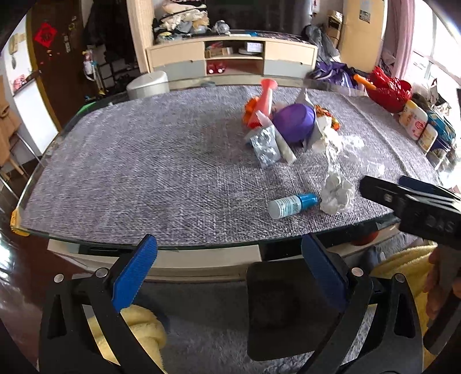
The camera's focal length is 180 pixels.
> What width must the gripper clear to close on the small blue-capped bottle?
2.0 cm
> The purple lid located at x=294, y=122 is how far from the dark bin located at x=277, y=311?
30.2 cm
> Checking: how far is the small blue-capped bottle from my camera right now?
17.4 cm
